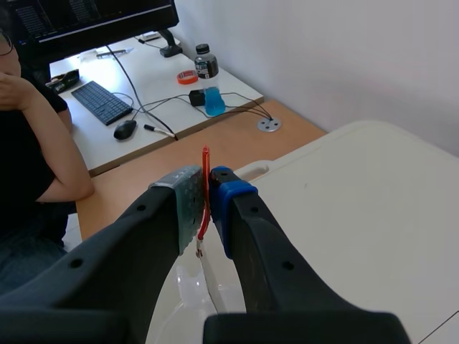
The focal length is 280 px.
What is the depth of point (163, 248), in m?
0.09
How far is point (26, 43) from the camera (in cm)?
101.3
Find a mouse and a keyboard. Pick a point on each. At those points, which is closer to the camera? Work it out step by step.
Mouse: pixel (125, 129), depth ≈ 91.9 cm
Keyboard: pixel (104, 105), depth ≈ 107.7 cm
Compare the depths: 91.9 < 107.7
Answer: mouse
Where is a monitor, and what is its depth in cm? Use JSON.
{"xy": [53, 30], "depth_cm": 102.7}
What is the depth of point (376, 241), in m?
0.32
